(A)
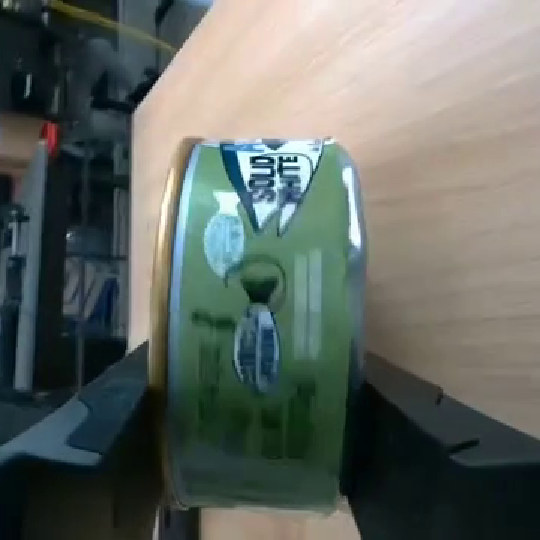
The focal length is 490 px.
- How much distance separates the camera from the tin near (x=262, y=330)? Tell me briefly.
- 3.0in from the camera.
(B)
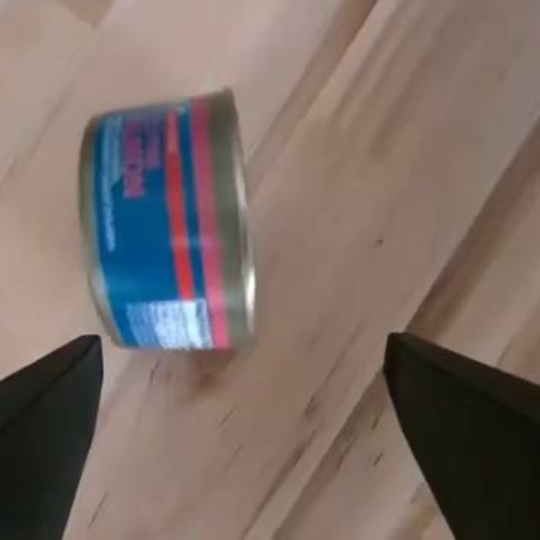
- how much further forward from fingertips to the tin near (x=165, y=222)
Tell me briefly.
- The tin near (x=165, y=222): 1.0in.
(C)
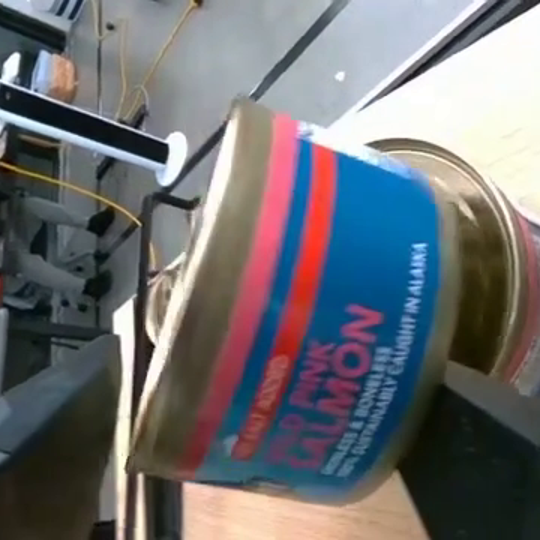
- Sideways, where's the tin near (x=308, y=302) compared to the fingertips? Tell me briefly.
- Close to 0.2in to the right.
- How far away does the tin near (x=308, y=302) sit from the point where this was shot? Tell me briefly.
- I'd estimate 2.9in.
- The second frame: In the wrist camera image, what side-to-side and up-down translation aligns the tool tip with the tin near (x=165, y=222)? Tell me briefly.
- 0.8in to the left and 0.9in up.
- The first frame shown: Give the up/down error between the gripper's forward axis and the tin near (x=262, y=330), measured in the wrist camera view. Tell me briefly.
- Should be 0.8in up.
